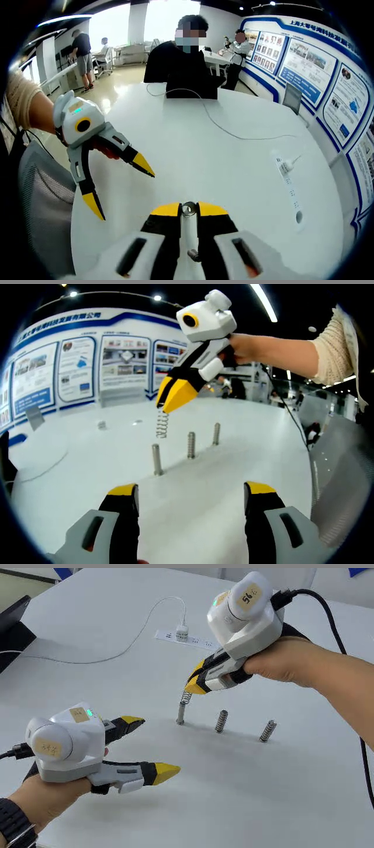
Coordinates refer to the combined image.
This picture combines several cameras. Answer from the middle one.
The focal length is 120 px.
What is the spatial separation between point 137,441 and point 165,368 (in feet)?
7.66

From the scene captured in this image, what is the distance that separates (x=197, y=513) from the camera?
0.13 metres

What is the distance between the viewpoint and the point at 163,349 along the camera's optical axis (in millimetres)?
2117

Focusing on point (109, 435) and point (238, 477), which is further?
point (109, 435)

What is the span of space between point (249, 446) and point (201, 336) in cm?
29.3

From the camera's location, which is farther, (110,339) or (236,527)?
(110,339)

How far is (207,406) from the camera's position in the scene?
3.048 feet

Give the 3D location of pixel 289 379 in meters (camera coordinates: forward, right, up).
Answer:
(2.957, 3.394, 1.621)

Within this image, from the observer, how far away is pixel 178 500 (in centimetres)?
15.4

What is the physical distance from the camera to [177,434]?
0.39 meters

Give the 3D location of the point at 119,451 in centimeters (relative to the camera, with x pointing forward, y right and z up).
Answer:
(26.6, -17.1, -5.9)

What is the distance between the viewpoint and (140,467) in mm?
219

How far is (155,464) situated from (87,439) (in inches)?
11.62

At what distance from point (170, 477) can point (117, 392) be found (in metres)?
0.98

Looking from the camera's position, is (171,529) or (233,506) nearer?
(171,529)

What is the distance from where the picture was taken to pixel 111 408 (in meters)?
0.80

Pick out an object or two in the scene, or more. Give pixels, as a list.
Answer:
- spring (161,425)

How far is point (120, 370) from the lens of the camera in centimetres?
171.4
